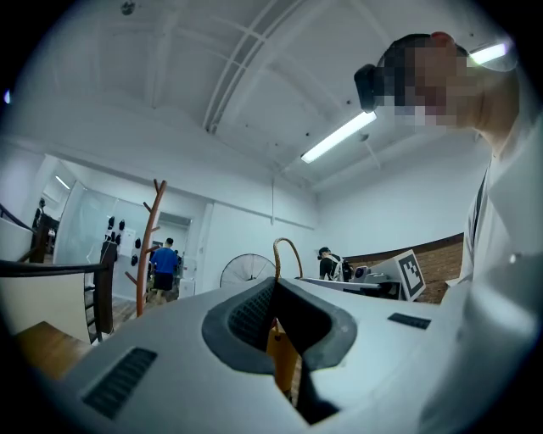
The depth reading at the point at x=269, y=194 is 2.4 metres.
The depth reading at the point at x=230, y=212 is 1.9 metres.
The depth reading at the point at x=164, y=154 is 1.5 metres.
